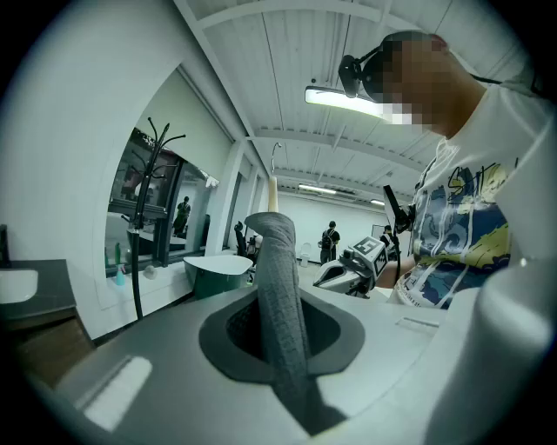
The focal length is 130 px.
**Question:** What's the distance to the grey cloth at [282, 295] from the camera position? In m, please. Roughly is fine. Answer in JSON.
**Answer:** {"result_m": 0.08}

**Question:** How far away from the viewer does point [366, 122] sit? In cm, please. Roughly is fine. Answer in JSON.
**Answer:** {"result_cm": 136}

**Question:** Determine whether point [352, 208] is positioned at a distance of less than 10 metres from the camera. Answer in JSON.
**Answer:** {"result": true}

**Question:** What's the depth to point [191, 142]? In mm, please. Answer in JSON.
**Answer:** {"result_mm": 1237}

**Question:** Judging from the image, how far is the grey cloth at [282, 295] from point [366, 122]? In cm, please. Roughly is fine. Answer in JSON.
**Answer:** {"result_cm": 226}

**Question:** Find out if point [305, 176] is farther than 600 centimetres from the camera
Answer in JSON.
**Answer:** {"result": false}

